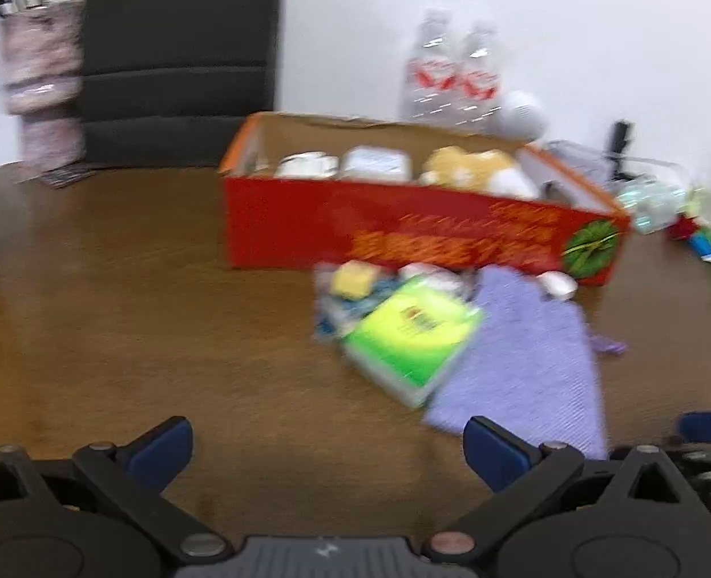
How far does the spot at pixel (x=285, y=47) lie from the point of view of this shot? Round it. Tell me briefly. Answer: Somewhere near 0.53 metres.
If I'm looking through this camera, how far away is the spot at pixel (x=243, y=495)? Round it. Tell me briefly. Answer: The spot at pixel (x=243, y=495) sits about 0.16 metres away.
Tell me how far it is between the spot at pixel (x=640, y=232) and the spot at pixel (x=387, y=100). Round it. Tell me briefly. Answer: My estimate is 0.41 metres.
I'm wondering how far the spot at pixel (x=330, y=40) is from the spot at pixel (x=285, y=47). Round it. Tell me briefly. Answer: Looks like 0.06 metres.
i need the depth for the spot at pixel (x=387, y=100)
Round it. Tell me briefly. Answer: The spot at pixel (x=387, y=100) sits about 0.58 metres away.
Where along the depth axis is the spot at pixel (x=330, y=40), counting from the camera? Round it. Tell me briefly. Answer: Looks like 0.53 metres.
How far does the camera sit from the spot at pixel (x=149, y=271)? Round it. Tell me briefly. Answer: Approximately 0.28 metres.
